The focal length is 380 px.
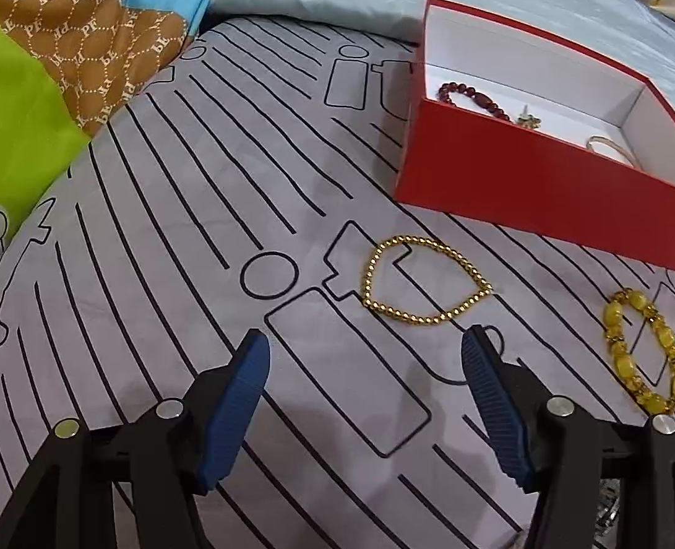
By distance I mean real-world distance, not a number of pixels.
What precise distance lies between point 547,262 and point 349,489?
0.497ft

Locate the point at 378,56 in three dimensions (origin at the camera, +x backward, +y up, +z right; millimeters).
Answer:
(-290, 188, 34)

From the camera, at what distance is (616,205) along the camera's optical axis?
16.1cm

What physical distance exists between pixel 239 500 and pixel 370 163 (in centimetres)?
18.4

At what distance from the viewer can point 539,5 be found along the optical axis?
0.38m

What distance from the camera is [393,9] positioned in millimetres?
283

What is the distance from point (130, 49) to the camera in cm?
26.7

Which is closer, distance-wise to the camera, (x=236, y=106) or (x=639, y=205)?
(x=639, y=205)

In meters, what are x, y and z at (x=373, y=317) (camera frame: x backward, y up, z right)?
(-0.164, -0.019, 0.015)

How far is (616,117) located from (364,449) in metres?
0.37

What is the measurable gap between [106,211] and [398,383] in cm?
17.0

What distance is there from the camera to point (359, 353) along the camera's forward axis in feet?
0.51

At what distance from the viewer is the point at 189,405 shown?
3.22 inches

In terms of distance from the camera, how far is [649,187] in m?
0.14

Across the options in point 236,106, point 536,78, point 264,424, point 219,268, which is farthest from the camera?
point 536,78

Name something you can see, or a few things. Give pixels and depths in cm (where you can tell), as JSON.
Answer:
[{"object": "red box", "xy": [561, 187], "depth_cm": 16.3}, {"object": "watch", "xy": [607, 505], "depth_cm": 11.3}, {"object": "yellow bead bracelet", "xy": [644, 357]}, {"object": "dark red bead bracelet", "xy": [465, 97]}, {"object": "gold bead bracelet", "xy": [425, 289]}]

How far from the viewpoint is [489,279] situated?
0.18 metres

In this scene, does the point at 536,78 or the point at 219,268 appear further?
the point at 536,78
